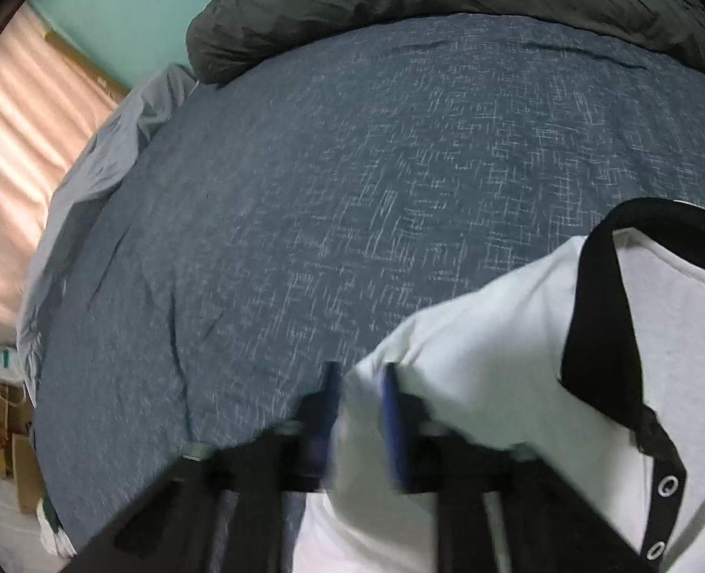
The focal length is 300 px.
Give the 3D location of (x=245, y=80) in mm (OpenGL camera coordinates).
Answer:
(-223, 427, -480)

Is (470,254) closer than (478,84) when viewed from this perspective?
Yes

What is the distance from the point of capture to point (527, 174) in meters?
0.162

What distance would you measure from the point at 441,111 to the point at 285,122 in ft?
0.607

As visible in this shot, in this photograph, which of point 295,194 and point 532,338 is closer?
point 532,338

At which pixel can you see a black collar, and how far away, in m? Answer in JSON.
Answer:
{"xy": [597, 313], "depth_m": 0.098}

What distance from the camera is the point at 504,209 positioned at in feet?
0.522

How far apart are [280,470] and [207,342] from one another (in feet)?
0.556

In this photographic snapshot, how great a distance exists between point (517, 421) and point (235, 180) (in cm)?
32.5

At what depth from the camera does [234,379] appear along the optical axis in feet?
0.606

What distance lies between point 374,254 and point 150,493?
0.165 meters

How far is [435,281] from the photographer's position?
15.8cm

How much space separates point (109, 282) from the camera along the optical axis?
36.6 centimetres

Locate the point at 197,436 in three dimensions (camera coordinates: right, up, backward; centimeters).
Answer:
(-11.4, -10.8, -17.6)

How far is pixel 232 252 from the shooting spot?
24.1 centimetres

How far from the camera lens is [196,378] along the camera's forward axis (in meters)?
0.200

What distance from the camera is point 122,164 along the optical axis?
639mm

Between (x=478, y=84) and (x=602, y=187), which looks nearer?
(x=602, y=187)

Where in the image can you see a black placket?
(665,491)
